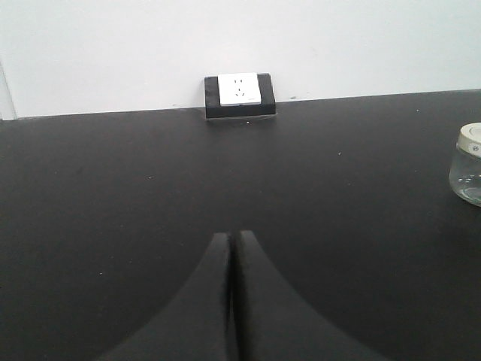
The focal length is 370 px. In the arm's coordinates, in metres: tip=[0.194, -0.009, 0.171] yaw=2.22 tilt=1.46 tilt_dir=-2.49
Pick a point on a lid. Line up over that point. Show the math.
Lid: pixel (470, 133)
Spot straight below the gripper: below the image
Error right in the image ~ 0.266 m
Error up in the image ~ 0.290 m
Image right, in the arm's axes = (cos(yaw), sin(yaw)) = (cos(2.22), sin(2.22)) = (-0.605, 0.797)
Image up, in the arm's axes = (-sin(yaw), cos(yaw)) = (-0.797, -0.605)
Move = error right * image right + error up * image up = 0.266 * (-0.605, 0.797) + 0.290 * (-0.797, -0.605) = (-0.392, 0.037) m
Goal = tip + move = (0.194, -0.009) + (-0.392, 0.037) = (-0.198, 0.028) m
Length of the move = sqrt((-0.392)**2 + 0.037**2) = 0.394 m
Lined up before the move (within 0.02 m)? 0.394 >= 0.02, so no
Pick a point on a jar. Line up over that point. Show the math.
Jar: pixel (464, 174)
Spot straight below the gripper: below the image
Error right in the image ~ 0.264 m
Error up in the image ~ 0.275 m
Image right, in the arm's axes = (cos(yaw), sin(yaw)) = (cos(2.22), sin(2.22)) = (-0.605, 0.797)
Image up, in the arm's axes = (-sin(yaw), cos(yaw)) = (-0.797, -0.605)
Move = error right * image right + error up * image up = 0.264 * (-0.605, 0.797) + 0.275 * (-0.797, -0.605) = (-0.379, 0.044) m
Goal = tip + move = (0.194, -0.009) + (-0.379, 0.044) = (-0.185, 0.035) m
Length of the move = sqrt((-0.379)**2 + 0.044**2) = 0.382 m
Lined up before the move (within 0.02 m)? 0.382 >= 0.02, so no
